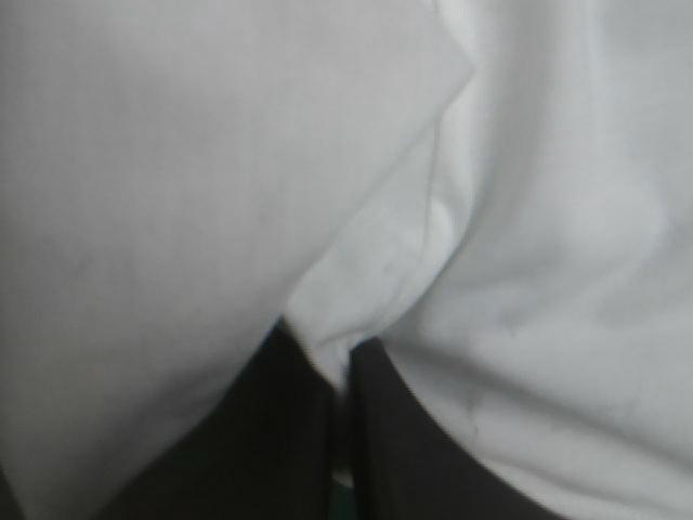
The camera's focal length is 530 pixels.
Where along the depth axis is the point at (272, 442), counting from the camera? Reply in plain English. Answer: In camera coordinates, the point at (272, 442) has a depth of 0.076 meters.
What's the distance to the point at (444, 459) from the camera position? Reply in plain English. Answer: In this image, the depth of the point at (444, 459) is roughly 0.071 meters.
If you measured from the camera, would the point at (205, 489) or the point at (394, 398) be closer? Reply in plain English. Answer: Between the point at (205, 489) and the point at (394, 398), the one more in the foreground is the point at (205, 489).
Say the depth of the point at (258, 488). Reply in plain English. Answer: The distance between the camera and the point at (258, 488) comes out to 0.064 meters.
